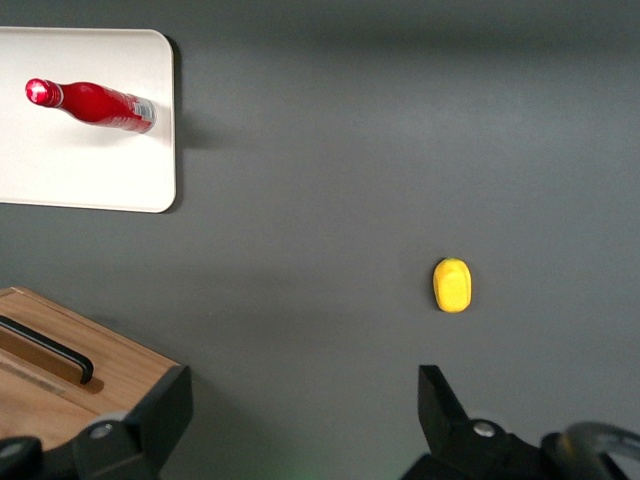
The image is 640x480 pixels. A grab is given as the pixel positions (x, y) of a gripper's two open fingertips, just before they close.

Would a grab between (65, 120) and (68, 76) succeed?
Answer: Yes

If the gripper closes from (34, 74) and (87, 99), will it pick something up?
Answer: Yes

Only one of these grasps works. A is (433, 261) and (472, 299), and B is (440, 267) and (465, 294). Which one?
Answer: A

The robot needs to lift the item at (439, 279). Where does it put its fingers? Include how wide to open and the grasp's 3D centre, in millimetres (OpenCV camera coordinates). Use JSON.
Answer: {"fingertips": [[425, 283], [473, 281]], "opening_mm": 69, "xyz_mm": [184, 62, 569]}

